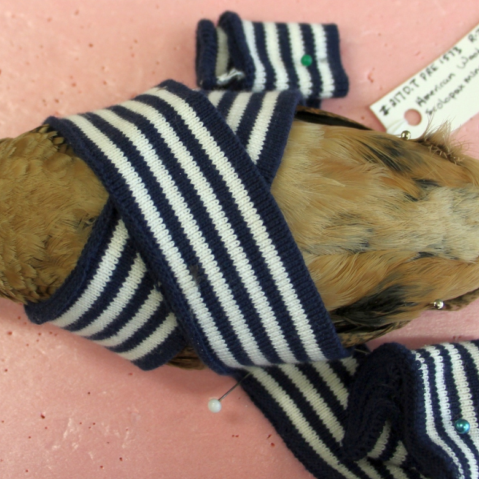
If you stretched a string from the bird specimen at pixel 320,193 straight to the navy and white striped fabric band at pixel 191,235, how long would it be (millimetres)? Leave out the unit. 36
